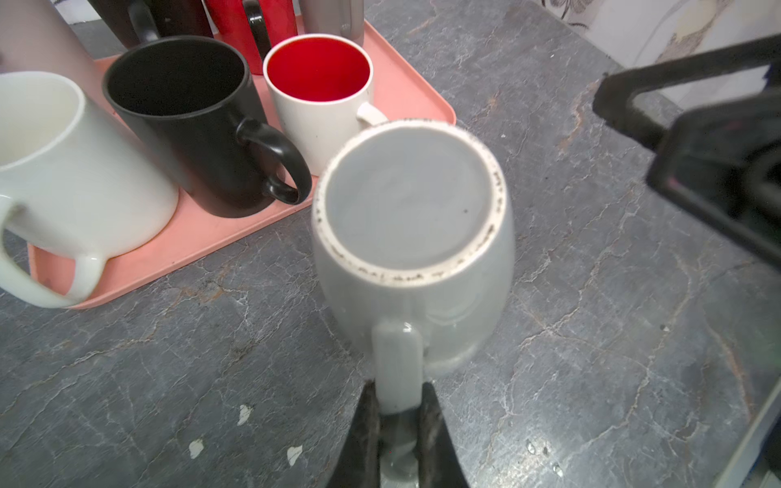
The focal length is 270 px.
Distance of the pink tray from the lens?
22.8 cm.
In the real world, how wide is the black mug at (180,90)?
8.3 cm.
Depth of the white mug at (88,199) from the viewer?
17.0 cm.
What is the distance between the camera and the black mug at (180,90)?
20.1 cm.
